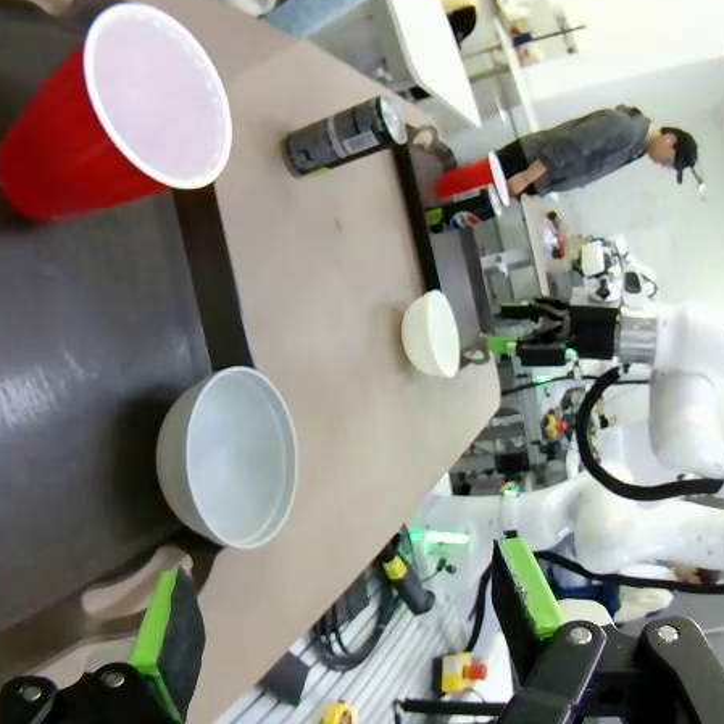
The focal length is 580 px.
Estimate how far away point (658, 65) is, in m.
3.10
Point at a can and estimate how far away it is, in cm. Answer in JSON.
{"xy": [365, 128], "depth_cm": 51.4}
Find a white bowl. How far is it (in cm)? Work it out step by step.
Position in the image: (226, 449)
Edges: (227, 370), (227, 545)
Span in pixels = 545 - 370 = 175 px
Real span ≈ 11.3 cm
Distance = focal length * real span / span in pixels = 580 * 11.3 / 175 = 37.5 cm
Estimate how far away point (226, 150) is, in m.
0.29
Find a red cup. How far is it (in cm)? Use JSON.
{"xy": [157, 139], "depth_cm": 29.6}
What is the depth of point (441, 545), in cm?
109.2
